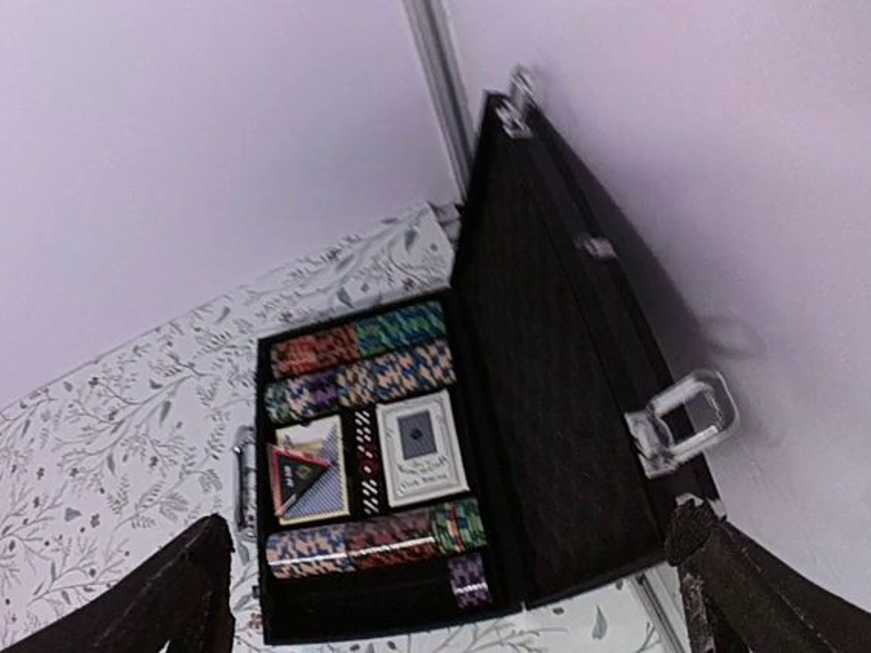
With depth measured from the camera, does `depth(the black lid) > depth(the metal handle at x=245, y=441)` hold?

No.

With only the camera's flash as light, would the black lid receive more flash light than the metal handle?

Yes.

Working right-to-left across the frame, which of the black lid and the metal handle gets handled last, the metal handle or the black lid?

The metal handle.

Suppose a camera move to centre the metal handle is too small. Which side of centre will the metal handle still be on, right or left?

Left.

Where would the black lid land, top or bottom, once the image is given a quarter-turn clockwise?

Bottom.

